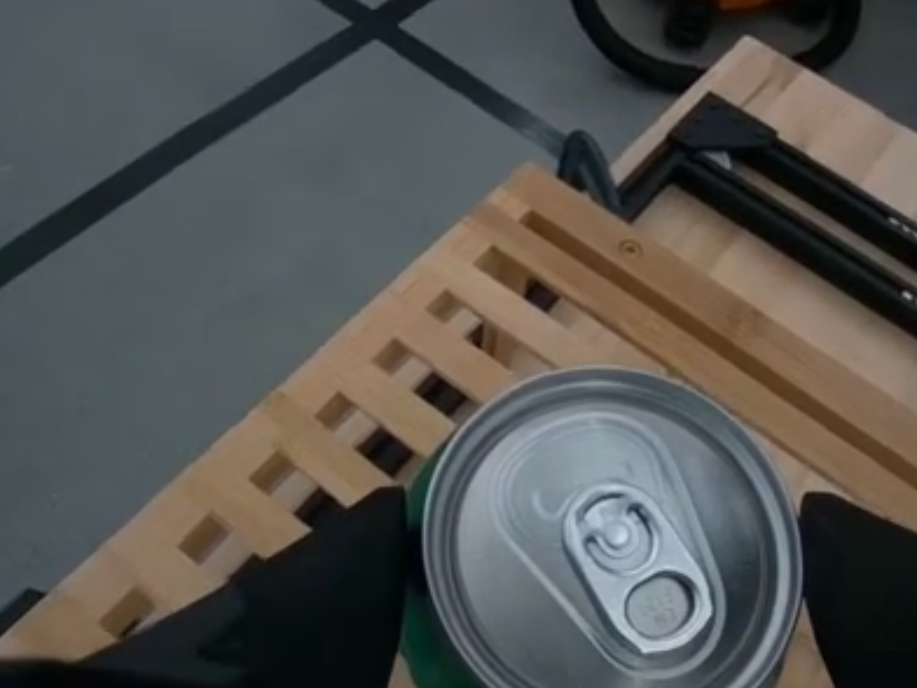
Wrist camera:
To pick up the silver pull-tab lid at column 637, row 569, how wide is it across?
The estimated width of the silver pull-tab lid at column 637, row 569 is 15 millimeters.

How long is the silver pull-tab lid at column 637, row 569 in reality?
The object referred to as the silver pull-tab lid at column 637, row 569 is roughly 25 millimeters long.

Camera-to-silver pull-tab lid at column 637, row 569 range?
The camera's distance to the silver pull-tab lid at column 637, row 569 comes out to 103 millimeters.

